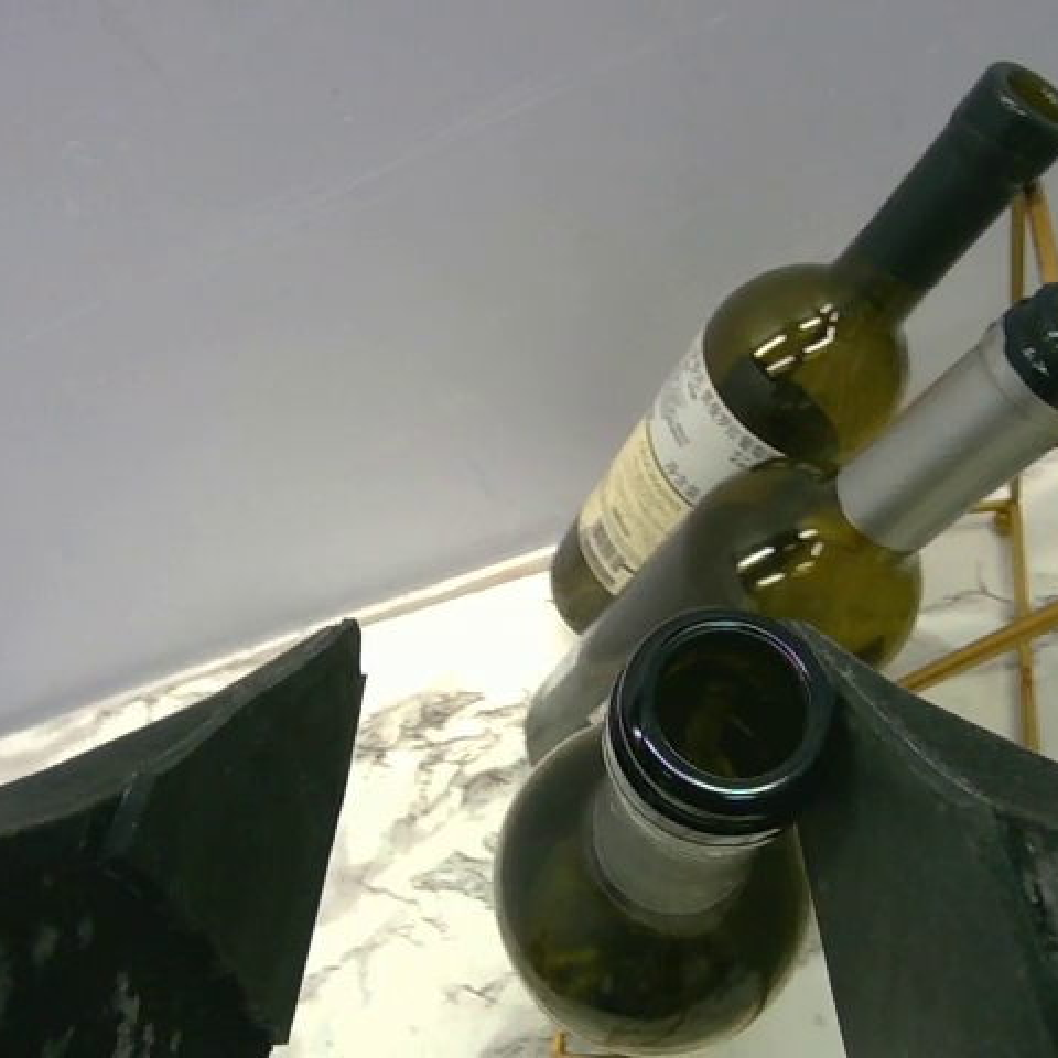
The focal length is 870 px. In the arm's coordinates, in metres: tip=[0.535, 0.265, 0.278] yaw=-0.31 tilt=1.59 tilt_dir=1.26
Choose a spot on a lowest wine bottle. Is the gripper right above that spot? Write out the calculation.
Lowest wine bottle: pixel (794, 373)
Going straight down, the gripper lands at: (849, 995)
Error right in the picture ≈ 0.044 m (measured parallel to the ground, though from here the point appears left of the landing spot)
Error up in the picture ≈ 0.141 m
Picture right, in the arm's axes = (cos(yaw), sin(yaw)) = (cos(-0.31), sin(-0.31)) = (0.952, -0.305)
Picture up, in the arm's axes = (-sin(yaw), cos(yaw)) = (0.305, 0.952)
Move = error right × picture right + error up × picture up = 0.044 × (0.952, -0.305) + 0.141 × (0.305, 0.952) = (0.085, 0.121) m
New position = tip + move = (0.535, 0.265) + (0.085, 0.121) = (0.620, 0.386) m
Length of the move = √(0.085² + 0.121²) = 0.148 m
Lined up (within 0.02 m)? 0.148 ≥ 0.02, so no
